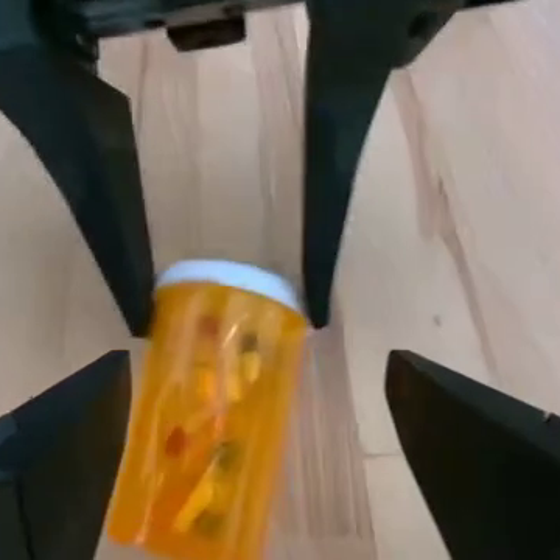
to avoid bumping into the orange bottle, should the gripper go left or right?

Right.

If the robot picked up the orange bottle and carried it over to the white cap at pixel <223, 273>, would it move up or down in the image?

Up.

